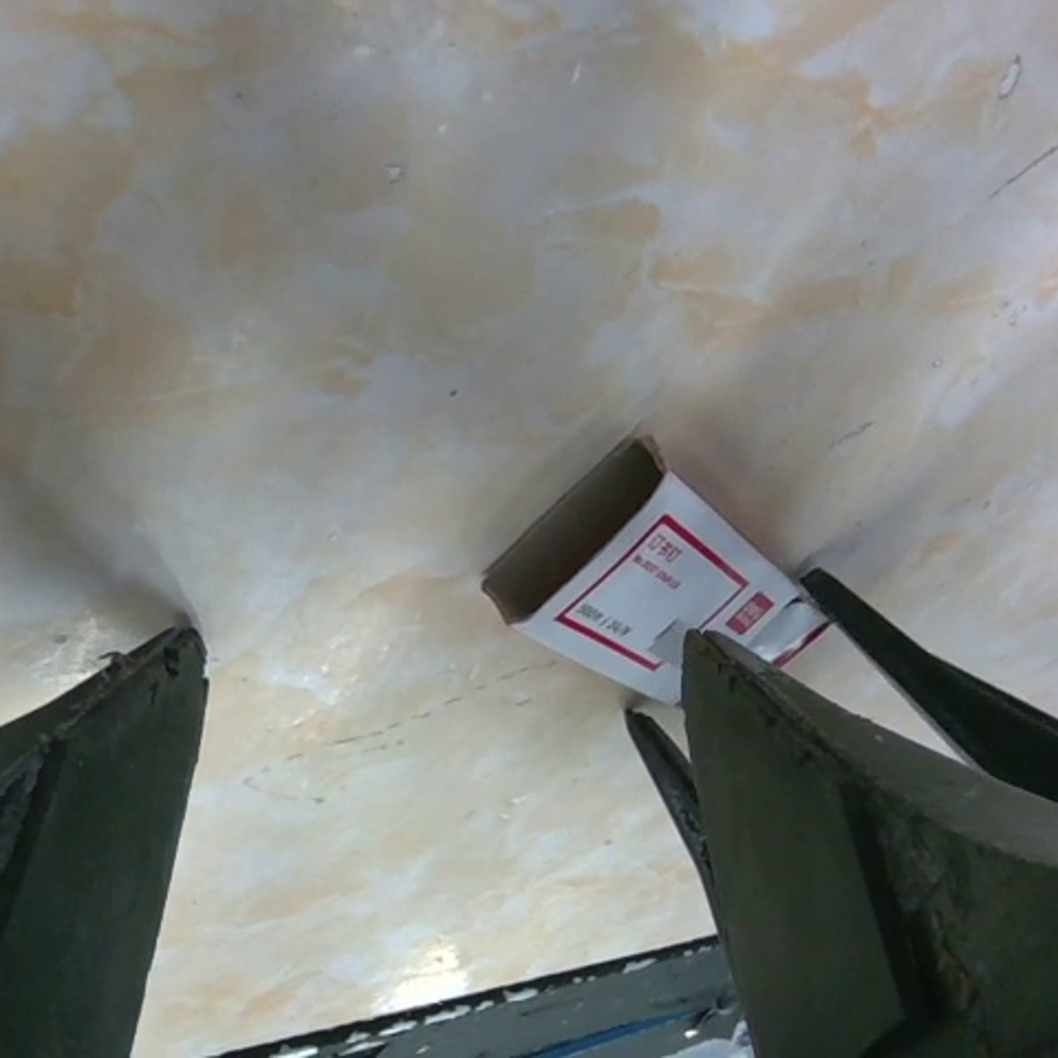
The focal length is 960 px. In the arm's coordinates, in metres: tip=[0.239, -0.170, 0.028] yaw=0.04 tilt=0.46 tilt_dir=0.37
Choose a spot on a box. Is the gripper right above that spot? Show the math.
Box: pixel (629, 571)
Going straight down, the gripper lands at: (394, 576)
Gap right in the image ≈ 0.040 m
Gap up in the image ≈ -0.005 m
Image right, in the arm's axes = (cos(yaw), sin(yaw)) = (cos(0.04), sin(0.04)) = (0.999, 0.040)
Image up, in the arm's axes = (-sin(yaw), cos(yaw)) = (-0.040, 0.999)
Move = gap right × image right + gap up × image up = 0.040 × (0.999, 0.040) + (-0.005) × (-0.040, 0.999) = (0.040, -0.003) m
New position = tip + move = (0.239, -0.170) + (0.040, -0.003) = (0.279, -0.173) m
Distance to move = √(0.040² + (-0.003)²) = 0.040 m
Lined up (within 0.02 m)? 0.040 ≥ 0.02, so no
